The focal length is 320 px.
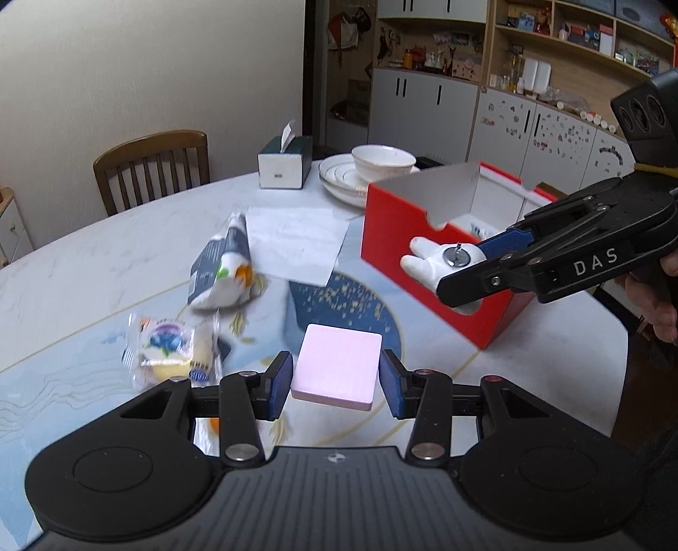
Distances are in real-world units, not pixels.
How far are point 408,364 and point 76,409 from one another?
344 millimetres

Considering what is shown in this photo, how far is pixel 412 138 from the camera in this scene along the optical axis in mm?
2277

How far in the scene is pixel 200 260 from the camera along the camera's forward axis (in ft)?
1.180

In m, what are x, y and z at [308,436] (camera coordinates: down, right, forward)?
(0.126, -0.022, 0.238)

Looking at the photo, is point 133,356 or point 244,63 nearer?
point 133,356

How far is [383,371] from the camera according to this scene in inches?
5.25

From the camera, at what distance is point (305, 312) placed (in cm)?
34.9

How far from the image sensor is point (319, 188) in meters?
0.611

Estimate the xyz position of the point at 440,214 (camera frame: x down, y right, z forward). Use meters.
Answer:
(-0.114, 0.175, 0.502)

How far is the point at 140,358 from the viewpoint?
236 millimetres

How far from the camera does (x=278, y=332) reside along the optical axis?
1.067ft

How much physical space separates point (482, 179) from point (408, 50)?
241.8cm

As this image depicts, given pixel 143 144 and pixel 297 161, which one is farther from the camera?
pixel 143 144

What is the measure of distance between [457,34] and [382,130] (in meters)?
1.102

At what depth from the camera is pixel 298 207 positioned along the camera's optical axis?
543mm

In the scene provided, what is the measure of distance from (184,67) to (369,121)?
6.478ft

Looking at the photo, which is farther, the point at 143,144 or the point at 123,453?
the point at 143,144
